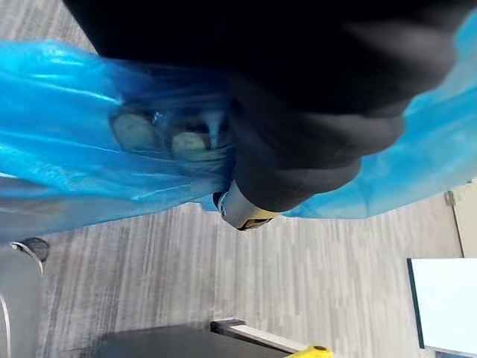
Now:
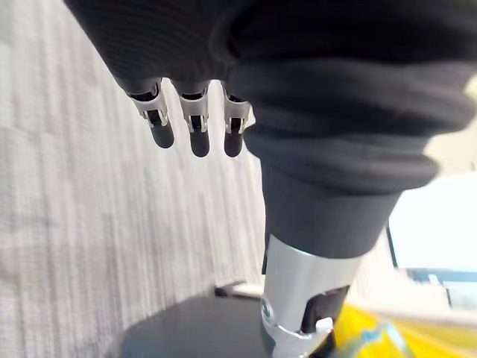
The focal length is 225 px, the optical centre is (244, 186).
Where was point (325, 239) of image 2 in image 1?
moved
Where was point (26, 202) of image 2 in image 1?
hidden
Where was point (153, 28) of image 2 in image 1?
on the gripper
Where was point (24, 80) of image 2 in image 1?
hidden
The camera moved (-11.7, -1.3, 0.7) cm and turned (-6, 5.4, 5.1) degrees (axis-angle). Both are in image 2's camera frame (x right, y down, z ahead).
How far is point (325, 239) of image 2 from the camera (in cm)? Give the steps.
In image 1: it moved, so can't triangulate
Depth by eye ≈ 8.9 cm
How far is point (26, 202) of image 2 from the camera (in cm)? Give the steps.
In image 1: hidden, so can't triangulate
Depth by eye ≈ 39.1 cm
